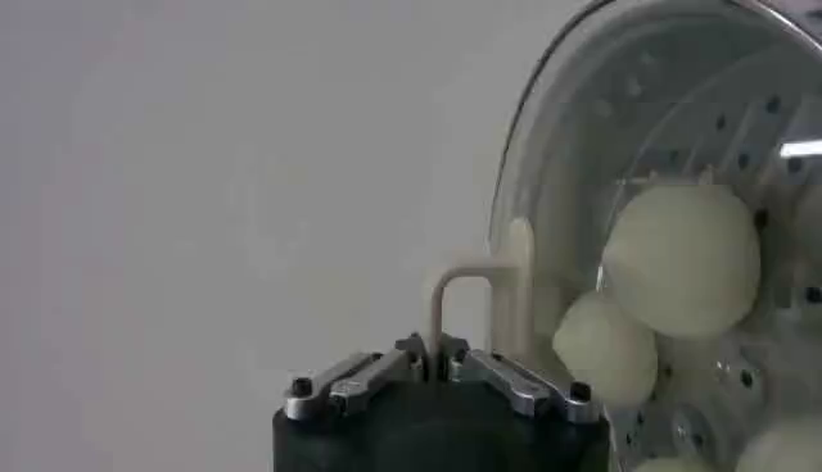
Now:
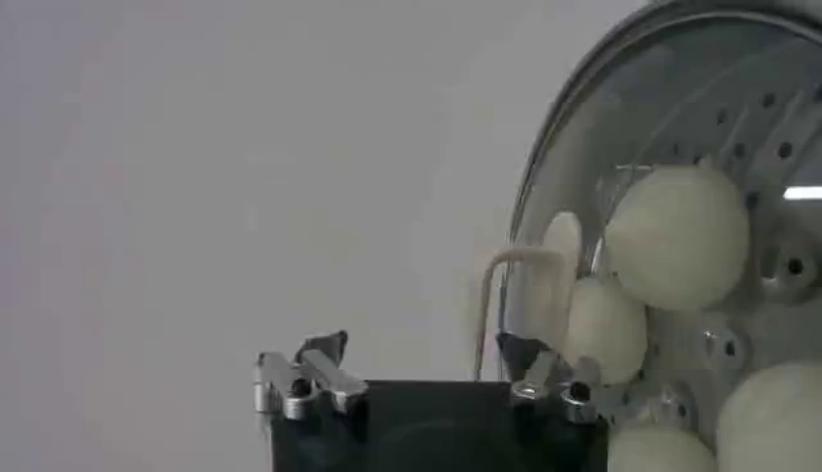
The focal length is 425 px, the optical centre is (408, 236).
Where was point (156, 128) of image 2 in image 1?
[167, 157]
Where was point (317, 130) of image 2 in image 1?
[326, 141]
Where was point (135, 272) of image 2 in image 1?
[163, 301]
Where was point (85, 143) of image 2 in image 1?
[102, 179]
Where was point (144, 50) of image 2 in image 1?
[147, 80]
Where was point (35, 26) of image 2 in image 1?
[42, 70]
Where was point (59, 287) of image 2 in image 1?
[95, 321]
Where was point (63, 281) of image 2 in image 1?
[98, 315]
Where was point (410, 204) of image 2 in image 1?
[429, 208]
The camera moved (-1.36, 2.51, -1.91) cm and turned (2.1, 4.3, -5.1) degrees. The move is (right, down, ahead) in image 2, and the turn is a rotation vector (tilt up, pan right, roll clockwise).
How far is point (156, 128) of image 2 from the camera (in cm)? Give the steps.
Match in image 1: (167, 157)
Lens distortion: small
Without the rotation = (167, 157) rotated by (-2.1, -4.3, 5.1) degrees = (133, 146)
Shift in x = 133 - 156 = -23 px
Pixels from centre = 133 - 408 = -275 px
Depth = (focal length * move right - pixels from centre * move ahead) / shift = (425 * (-1.36) - (-275) * (-1.91)) / (-23) = (-578 - 525.25) / (-23) = -1103.25 / (-23) = 48.0 cm
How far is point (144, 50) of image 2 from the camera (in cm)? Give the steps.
Match in image 1: (147, 80)
Lens distortion: small
Without the rotation = (147, 80) rotated by (-2.1, -4.3, 5.1) degrees = (120, 66)
Shift in x = 120 - 144 = -24 px
Pixels from centre = 120 - 408 = -288 px
Depth = (focal length * move right - pixels from centre * move ahead) / shift = (425 * (-1.36) - (-288) * (-1.91)) / (-24) = (-578 - 550.08) / (-24) = -1128.08 / (-24) = 47.0 cm
